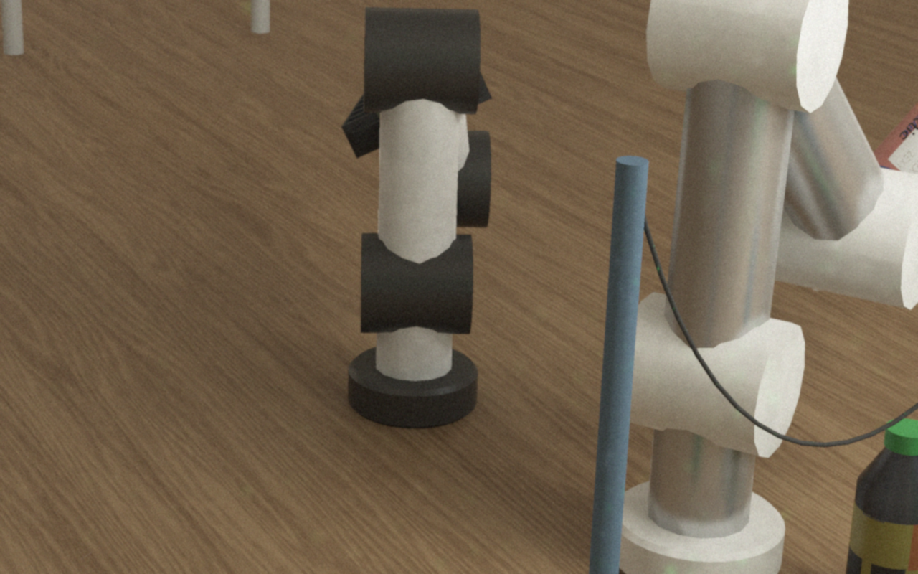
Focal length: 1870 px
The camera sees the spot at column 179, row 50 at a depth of 8.9 ft.
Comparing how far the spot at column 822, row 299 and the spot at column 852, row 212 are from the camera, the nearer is the spot at column 852, row 212.
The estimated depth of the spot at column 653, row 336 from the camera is 4.2 ft.
